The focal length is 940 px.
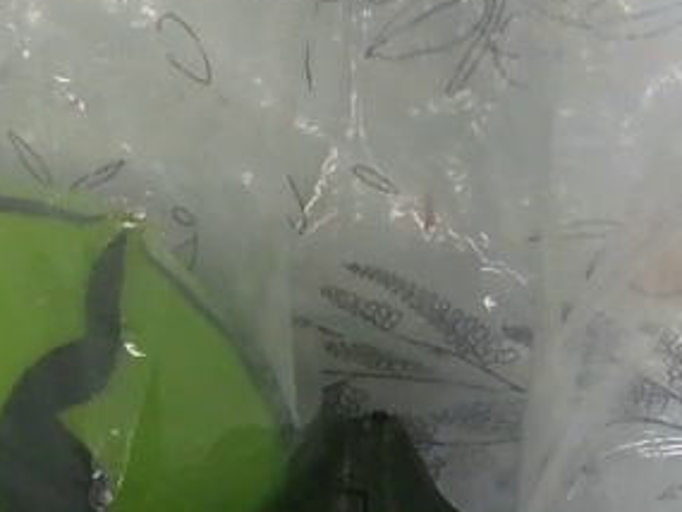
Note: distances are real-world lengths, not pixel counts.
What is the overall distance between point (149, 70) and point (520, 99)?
5.3 centimetres

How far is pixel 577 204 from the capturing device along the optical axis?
13.3cm

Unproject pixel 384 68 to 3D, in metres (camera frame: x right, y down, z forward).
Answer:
(0.006, -0.026, 0.132)

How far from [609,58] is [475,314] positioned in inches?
1.63

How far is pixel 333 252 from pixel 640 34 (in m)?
0.053

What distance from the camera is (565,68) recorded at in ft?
0.420

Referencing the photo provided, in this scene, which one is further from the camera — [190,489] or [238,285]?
[238,285]

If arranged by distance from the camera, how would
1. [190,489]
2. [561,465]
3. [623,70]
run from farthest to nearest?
[561,465], [623,70], [190,489]

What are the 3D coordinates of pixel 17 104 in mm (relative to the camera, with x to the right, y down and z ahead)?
(-48, -22, 143)

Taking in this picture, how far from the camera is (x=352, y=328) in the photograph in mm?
145

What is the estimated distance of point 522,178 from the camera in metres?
0.134

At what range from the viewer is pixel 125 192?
0.145 m

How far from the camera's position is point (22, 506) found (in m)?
0.086

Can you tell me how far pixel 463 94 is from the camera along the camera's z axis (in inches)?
5.17

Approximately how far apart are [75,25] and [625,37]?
0.077 metres

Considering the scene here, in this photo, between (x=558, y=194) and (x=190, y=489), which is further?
(x=558, y=194)

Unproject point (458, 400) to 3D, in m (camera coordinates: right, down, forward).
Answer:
(0.018, 0.023, 0.146)

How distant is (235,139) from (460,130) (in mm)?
33

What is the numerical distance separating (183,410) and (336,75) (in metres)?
0.055

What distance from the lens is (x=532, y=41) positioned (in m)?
0.128

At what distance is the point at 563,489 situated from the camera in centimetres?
14.8

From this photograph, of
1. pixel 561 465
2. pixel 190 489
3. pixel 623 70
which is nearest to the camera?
pixel 190 489

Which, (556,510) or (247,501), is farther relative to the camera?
(556,510)
